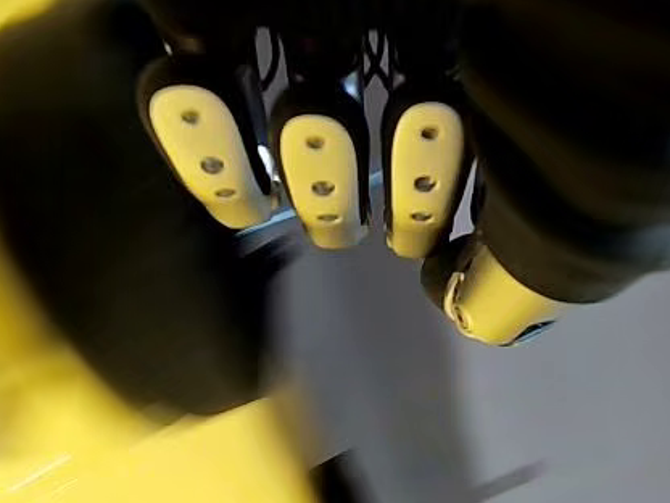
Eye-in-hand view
real distance point (66,394) to the dark housing at (113,232) (m): 0.045
depth difference (point (213,390) farther than point (36,134)) (m): 0.035
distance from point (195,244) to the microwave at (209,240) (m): not in frame
